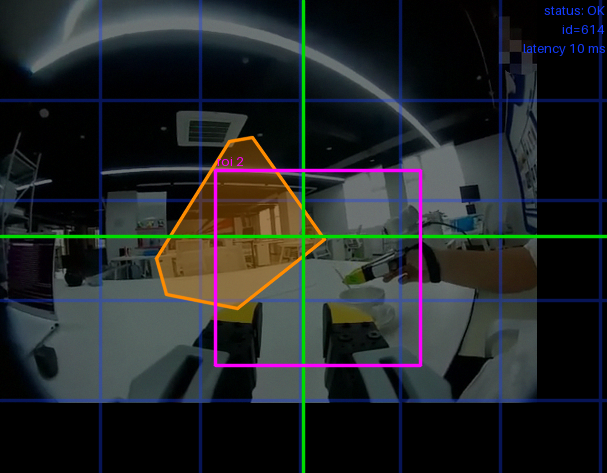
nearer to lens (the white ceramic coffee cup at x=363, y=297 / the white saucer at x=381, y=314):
the white saucer
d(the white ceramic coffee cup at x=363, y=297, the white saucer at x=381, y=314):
9.0 cm
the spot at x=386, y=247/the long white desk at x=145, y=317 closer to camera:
the long white desk at x=145, y=317
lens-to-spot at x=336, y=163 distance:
487.8 cm
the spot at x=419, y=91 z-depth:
186.4 cm
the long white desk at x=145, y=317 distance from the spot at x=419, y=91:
361.8 cm
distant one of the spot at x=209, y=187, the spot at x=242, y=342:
the spot at x=209, y=187
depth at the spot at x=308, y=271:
94.0 cm
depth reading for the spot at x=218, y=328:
7.2 cm
